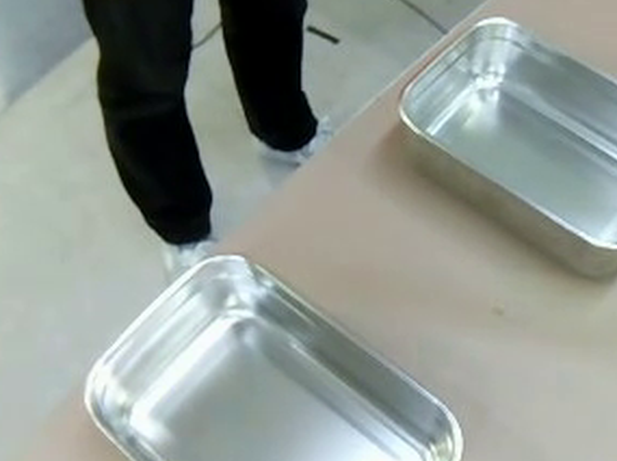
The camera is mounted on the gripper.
Query: Out of pixel (431, 18) and pixel (1, 340), which one is the farther away?
Options: pixel (1, 340) | pixel (431, 18)
Result: pixel (431, 18)
Query: At what distance from the camera does pixel (161, 273) appear?
Options: 2.3 feet | 5.1 feet
Result: 5.1 feet
Query: Need to know the nearer one: pixel (59, 291) or pixel (509, 14).
Options: pixel (509, 14) | pixel (59, 291)
Result: pixel (509, 14)
Query: So how far is pixel (509, 14) from pixel (161, 273)?
Options: 5.2 feet | 3.5 feet
Result: 3.5 feet
Query: What's the camera depth reading for pixel (98, 230)?
Options: 53.4 feet | 5.3 feet | 11.4 feet | 24.7 feet
Result: 5.3 feet
Query: So how far away from us is pixel (349, 35) in this picture?
Options: 6.0 feet | 2.8 feet
Result: 6.0 feet
